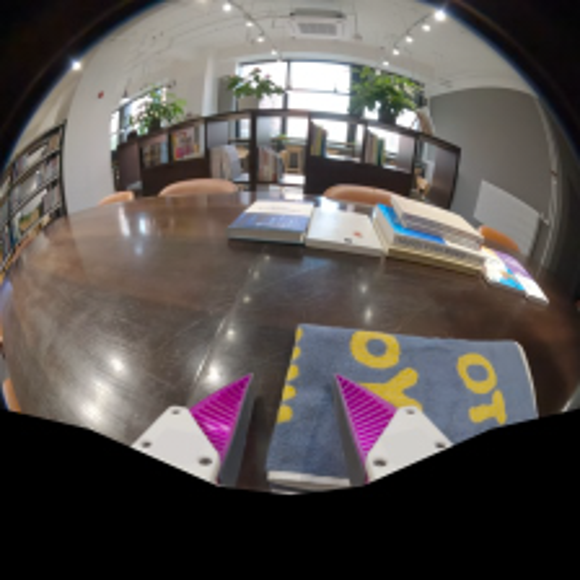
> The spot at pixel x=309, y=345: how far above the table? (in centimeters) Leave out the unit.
2.1
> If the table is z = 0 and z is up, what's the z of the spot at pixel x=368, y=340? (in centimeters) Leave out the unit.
2.0
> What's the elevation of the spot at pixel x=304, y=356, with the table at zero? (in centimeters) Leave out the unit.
2.2
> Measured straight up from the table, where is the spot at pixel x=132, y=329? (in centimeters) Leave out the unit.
0.0
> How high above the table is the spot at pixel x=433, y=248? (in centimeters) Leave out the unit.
3.5
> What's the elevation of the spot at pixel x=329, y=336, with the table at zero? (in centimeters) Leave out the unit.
2.1
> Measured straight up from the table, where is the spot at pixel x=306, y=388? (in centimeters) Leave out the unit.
2.2
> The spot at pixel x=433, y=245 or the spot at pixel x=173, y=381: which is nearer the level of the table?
spot at pixel x=173, y=381
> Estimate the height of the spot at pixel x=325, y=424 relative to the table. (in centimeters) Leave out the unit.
2.2
